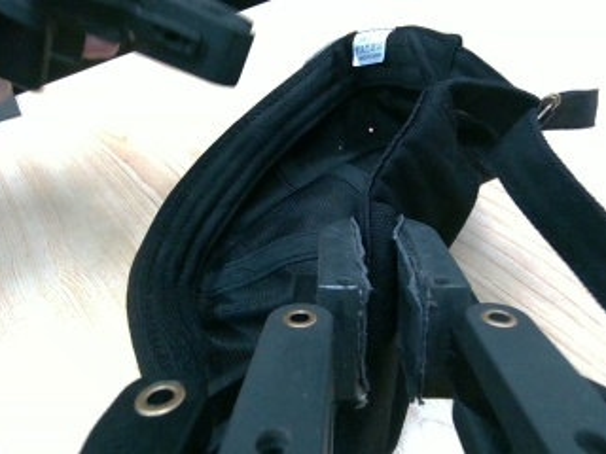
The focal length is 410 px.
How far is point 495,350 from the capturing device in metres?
0.06

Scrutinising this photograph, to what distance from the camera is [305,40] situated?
0.38 metres

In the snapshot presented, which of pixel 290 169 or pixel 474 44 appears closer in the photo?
pixel 290 169

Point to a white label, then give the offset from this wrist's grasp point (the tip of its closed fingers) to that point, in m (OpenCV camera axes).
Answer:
[372,48], offset (0.016, -0.097, 0.089)

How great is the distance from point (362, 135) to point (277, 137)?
48 millimetres

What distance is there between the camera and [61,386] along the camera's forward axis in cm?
17.8

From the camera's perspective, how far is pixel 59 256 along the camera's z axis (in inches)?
9.03

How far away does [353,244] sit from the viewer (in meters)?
0.10

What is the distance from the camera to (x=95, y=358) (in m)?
0.18

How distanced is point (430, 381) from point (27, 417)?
0.17 meters

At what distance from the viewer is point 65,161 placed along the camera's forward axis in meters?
0.29

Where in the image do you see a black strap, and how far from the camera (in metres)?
(572, 227), 0.097 metres

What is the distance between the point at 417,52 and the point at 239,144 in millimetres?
94

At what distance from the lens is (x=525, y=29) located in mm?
343

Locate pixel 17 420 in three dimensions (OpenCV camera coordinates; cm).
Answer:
(-11.1, 7.6, 17.0)

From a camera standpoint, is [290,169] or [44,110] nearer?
[290,169]

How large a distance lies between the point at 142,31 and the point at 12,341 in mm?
151

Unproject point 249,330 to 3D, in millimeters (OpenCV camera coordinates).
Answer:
(-21, 42, 168)

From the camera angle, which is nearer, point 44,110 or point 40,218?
point 40,218
